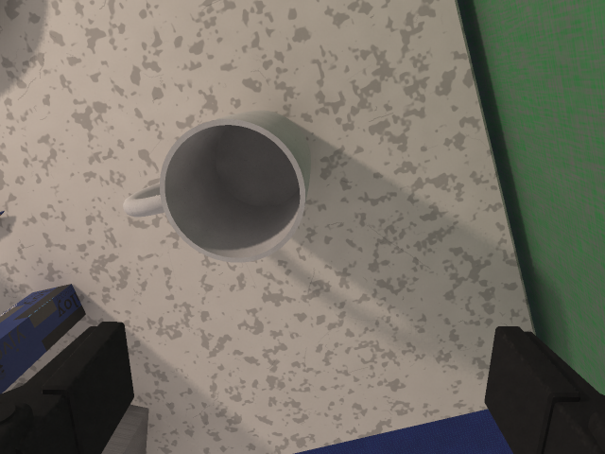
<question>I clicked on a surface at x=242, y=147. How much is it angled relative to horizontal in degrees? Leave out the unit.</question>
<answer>0</answer>
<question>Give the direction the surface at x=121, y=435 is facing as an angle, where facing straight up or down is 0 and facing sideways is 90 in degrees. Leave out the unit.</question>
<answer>90</answer>
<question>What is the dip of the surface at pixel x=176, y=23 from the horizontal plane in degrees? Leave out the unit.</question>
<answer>0</answer>
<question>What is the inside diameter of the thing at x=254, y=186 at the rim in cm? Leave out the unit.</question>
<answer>6.7</answer>
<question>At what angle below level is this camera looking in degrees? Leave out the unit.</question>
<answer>70</answer>
